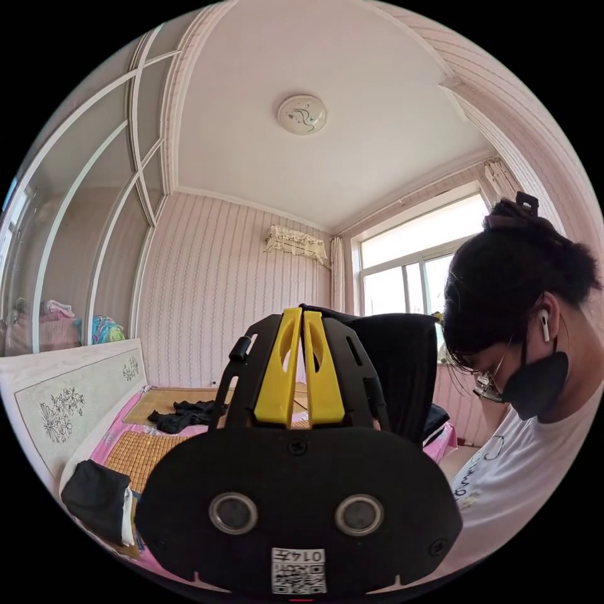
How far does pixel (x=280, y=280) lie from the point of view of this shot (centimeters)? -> 356.0 centimeters.
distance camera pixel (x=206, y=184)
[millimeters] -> 2532 millimeters.
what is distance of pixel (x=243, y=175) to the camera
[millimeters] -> 2476 millimeters.
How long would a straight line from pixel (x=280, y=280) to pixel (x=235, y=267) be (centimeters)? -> 94.2 centimeters.
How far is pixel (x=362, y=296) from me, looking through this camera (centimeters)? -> 396.7 centimeters.
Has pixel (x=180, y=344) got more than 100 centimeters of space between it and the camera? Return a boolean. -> True
